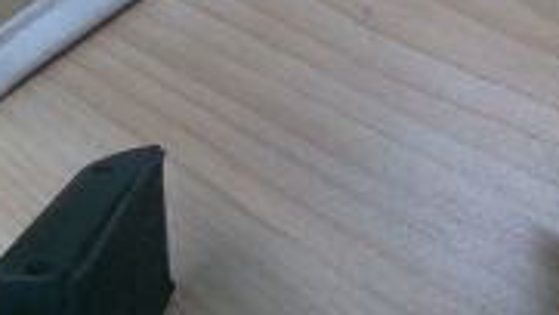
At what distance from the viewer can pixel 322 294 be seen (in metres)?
0.106

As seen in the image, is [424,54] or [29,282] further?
[424,54]

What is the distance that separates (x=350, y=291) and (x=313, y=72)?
0.143 ft

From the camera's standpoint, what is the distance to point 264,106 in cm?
12.5

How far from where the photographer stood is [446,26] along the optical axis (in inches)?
5.15

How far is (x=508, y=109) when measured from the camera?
121 mm

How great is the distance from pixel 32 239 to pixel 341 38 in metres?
0.079

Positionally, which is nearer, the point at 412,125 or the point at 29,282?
the point at 29,282

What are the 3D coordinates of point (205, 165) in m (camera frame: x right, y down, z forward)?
(-0.013, 0.001, 0.120)

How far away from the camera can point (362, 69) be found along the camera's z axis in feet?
0.417

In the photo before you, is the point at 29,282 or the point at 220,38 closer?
the point at 29,282

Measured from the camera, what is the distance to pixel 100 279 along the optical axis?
0.227 ft

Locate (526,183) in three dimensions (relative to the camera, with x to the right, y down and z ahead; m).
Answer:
(0.043, 0.005, 0.113)

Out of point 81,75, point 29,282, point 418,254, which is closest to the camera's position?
point 29,282

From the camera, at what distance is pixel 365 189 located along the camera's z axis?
0.377 ft

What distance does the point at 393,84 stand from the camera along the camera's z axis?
0.125 metres

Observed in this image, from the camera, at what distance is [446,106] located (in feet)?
0.399

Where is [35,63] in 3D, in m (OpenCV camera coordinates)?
(-0.047, -0.018, 0.131)

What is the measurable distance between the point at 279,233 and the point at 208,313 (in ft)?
0.057

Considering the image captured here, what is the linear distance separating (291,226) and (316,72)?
0.032 m

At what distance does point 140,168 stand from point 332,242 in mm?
39

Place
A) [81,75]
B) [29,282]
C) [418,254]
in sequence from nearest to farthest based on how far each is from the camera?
[29,282]
[418,254]
[81,75]

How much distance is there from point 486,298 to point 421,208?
0.059 ft
